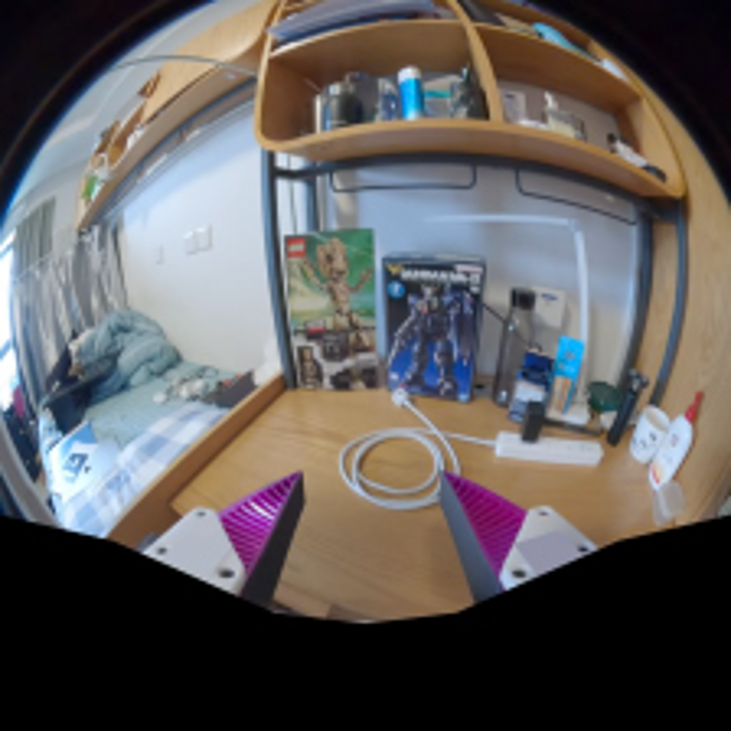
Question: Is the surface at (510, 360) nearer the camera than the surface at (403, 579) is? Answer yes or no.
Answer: No.

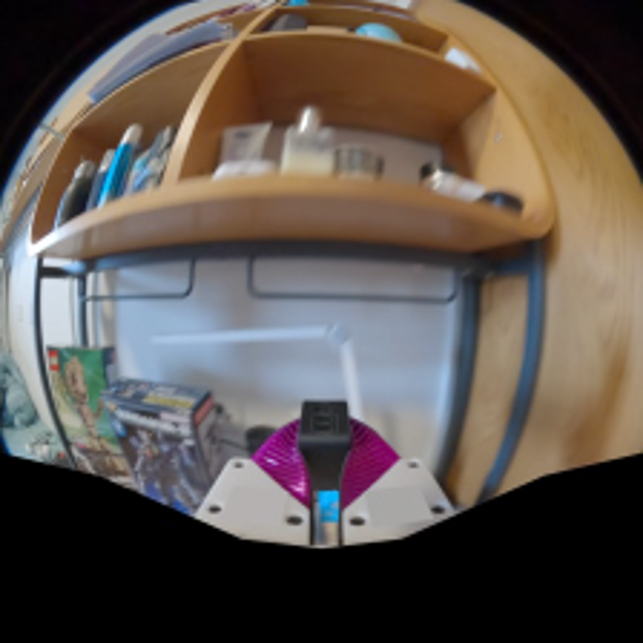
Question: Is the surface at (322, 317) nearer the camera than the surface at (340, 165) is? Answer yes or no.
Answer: No.

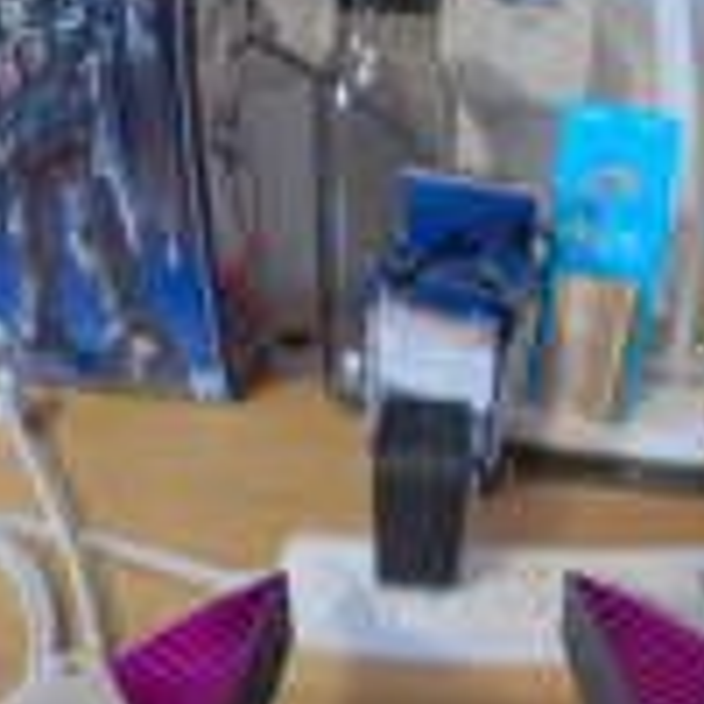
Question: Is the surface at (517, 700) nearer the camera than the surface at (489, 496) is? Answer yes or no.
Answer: Yes.

